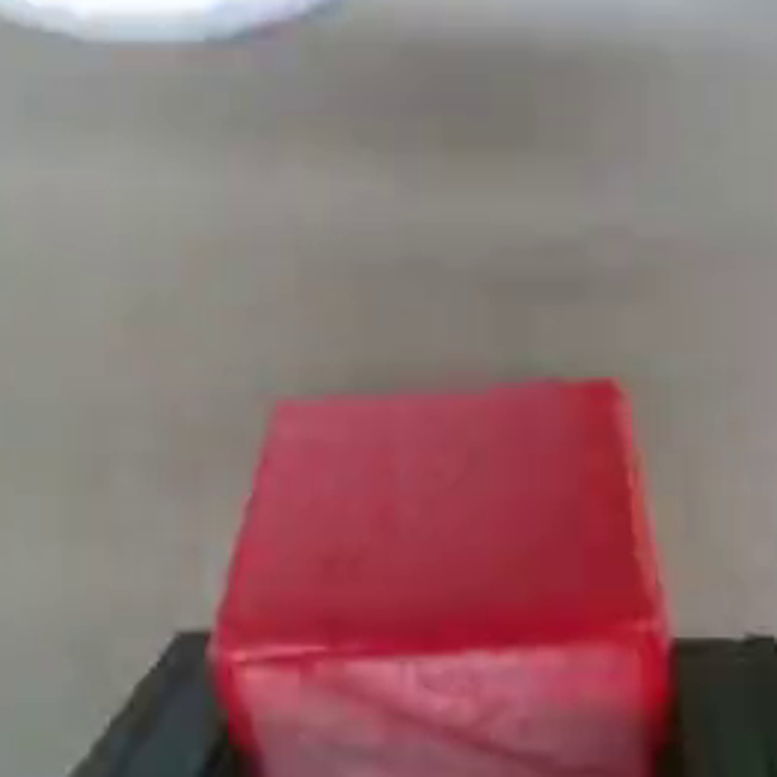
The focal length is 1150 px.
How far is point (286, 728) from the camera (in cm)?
11.7
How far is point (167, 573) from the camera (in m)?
0.336
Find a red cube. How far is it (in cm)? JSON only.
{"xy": [481, 707], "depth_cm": 11.7}
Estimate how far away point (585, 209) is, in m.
0.306
